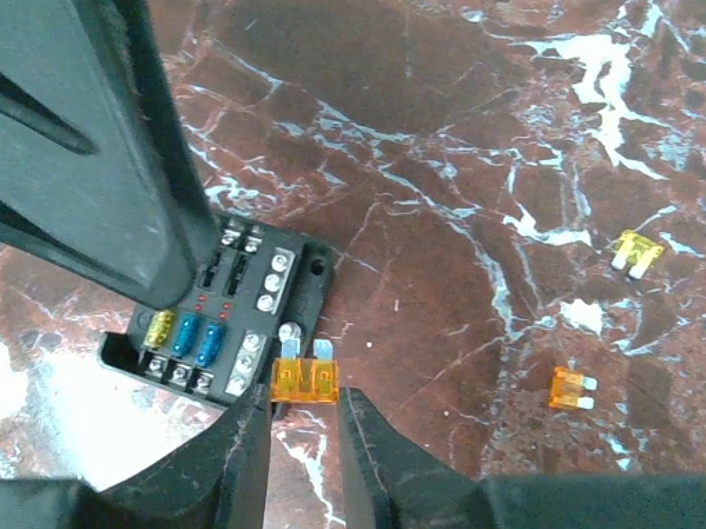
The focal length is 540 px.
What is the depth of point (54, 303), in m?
0.284
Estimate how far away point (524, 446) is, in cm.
25.0
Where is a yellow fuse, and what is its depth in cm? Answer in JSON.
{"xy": [637, 250], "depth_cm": 25.5}
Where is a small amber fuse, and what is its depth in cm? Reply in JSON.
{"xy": [569, 384], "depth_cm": 24.9}
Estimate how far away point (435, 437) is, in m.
0.255
